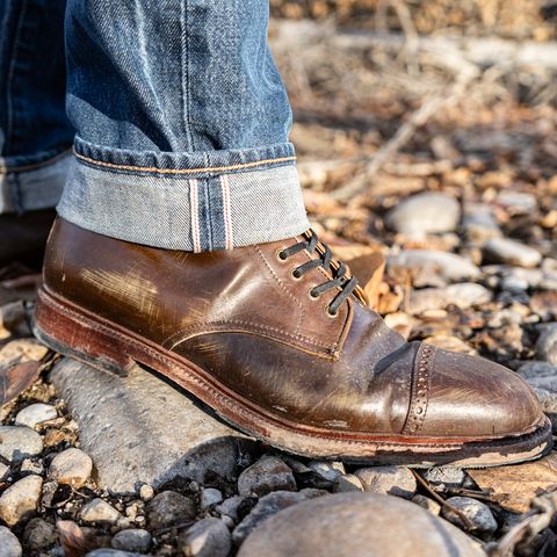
I'm curious how wide the brown leather boot at (283, 352) is.

113 millimeters wide.

Out of the brown leather boot at (283, 352) and the round pebble at (425, 215), which has the greater longest dimension?

The brown leather boot comes out bigger.

Need to know the nearer one: the round pebble at (425, 215) or the selvedge denim cuff at (185, 195).

Should be the selvedge denim cuff.

